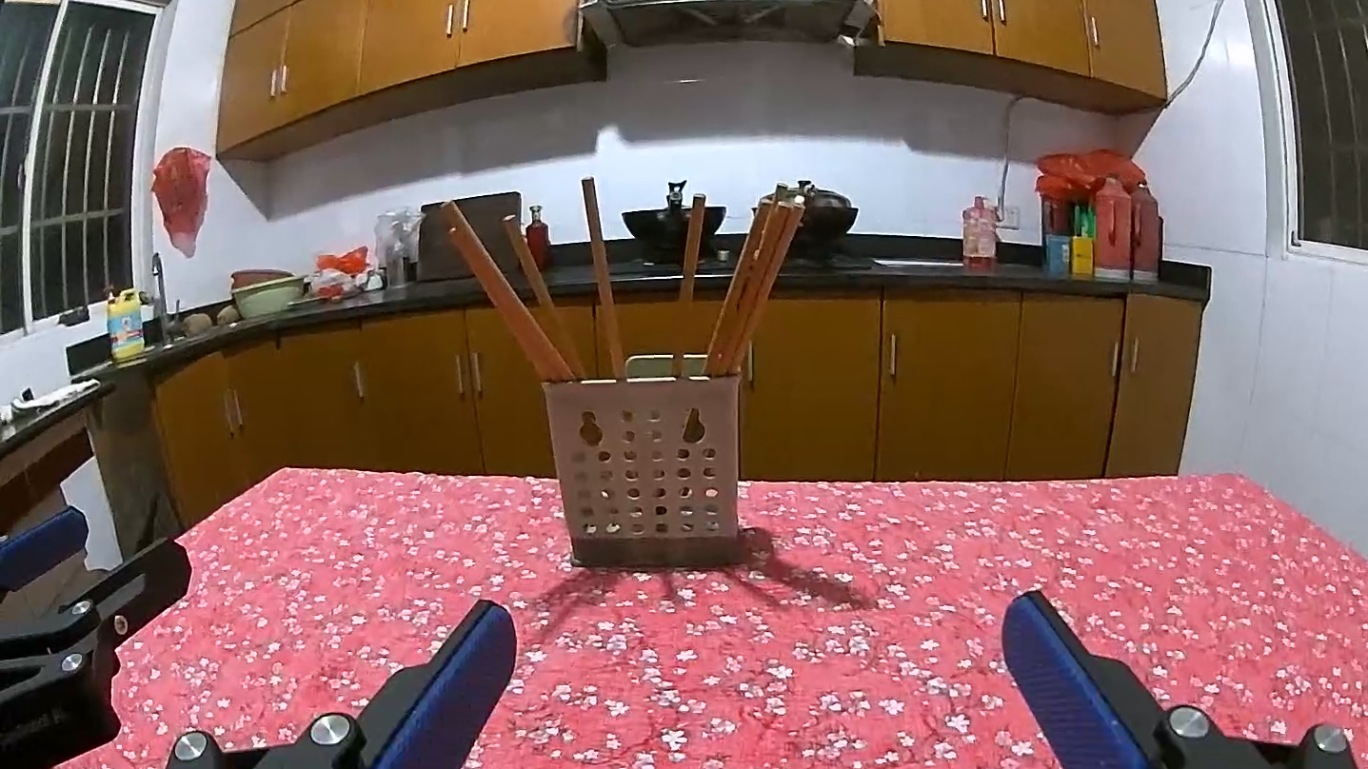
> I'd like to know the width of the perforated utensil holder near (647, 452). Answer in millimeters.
128
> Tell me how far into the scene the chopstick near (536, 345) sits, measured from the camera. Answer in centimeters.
35.6
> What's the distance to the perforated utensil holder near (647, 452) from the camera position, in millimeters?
397
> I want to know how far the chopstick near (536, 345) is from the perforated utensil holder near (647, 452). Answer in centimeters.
10.5
